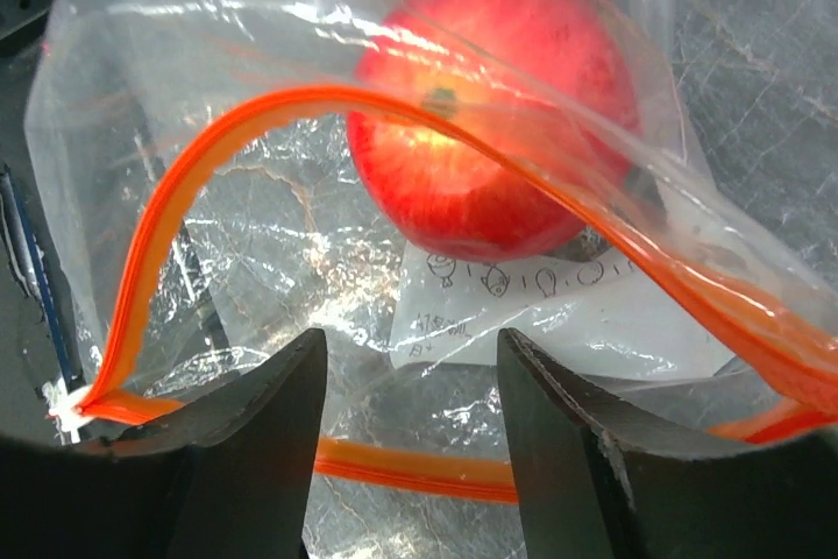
> If the frame were rotated by one half-turn, where would the white label at (591, 309) sit relative to the orange zip strip at (787, 358), right or left?
A) right
B) left
A
> Is a small leftward camera yaw a good way to centre the orange zip strip at (787, 358)?
A) no
B) yes
A
> To push the red apple at (464, 209) toward the white label at (591, 309), which side of the red apple at (464, 209) does my hand go on, right or left, from the camera's view?
A) left
B) right
A
